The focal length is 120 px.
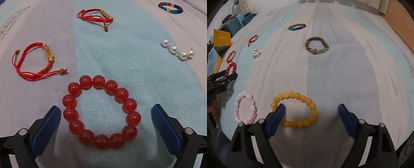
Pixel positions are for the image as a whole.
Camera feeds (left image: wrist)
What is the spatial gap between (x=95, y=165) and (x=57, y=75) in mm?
103

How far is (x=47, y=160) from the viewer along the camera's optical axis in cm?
8.9

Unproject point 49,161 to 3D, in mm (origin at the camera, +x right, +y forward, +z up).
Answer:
(-51, 88, -74)

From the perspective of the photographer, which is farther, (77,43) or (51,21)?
(51,21)

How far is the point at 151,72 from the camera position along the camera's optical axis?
0.420ft

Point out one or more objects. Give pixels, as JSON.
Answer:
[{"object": "red bead bracelet", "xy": [101, 113]}]

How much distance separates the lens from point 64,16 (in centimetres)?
21.3

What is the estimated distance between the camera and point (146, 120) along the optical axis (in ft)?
0.343

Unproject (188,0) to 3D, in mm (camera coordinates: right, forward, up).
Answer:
(310, 275, 296)

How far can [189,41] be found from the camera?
0.496ft

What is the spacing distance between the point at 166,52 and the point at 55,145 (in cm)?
17.0

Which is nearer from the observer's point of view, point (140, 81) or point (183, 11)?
point (140, 81)

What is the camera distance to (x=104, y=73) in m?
0.132

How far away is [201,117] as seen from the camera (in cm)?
9.6

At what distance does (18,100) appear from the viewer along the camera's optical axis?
0.390 feet

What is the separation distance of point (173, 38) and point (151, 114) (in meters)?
0.127

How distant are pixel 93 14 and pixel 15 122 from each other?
0.215 meters

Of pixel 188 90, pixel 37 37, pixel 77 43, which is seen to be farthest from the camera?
pixel 37 37
